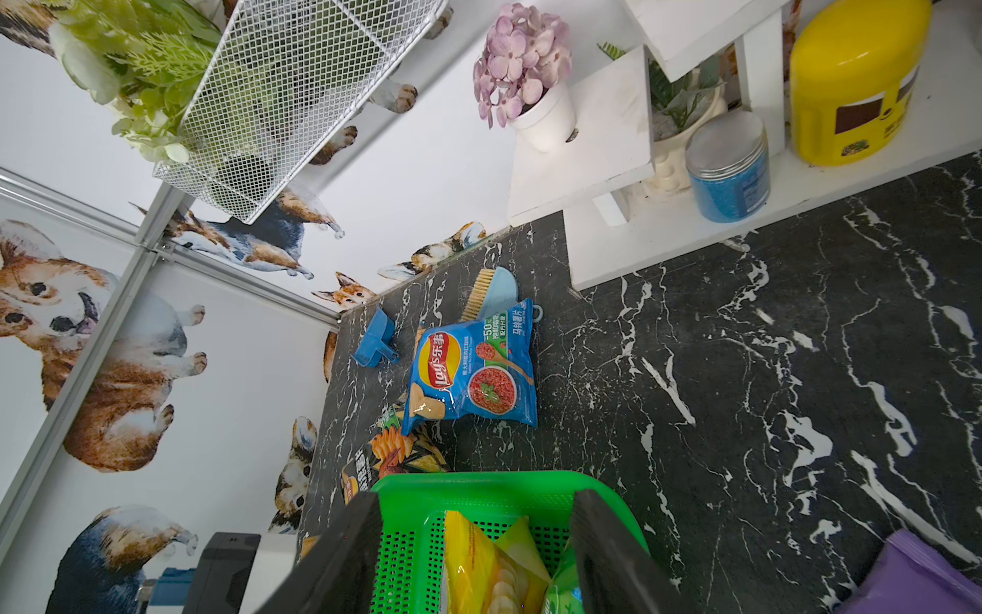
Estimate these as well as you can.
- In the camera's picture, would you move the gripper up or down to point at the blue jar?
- Up
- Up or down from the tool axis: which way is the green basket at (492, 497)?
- Down
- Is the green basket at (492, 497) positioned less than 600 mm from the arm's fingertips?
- Yes
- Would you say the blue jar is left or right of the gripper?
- Right
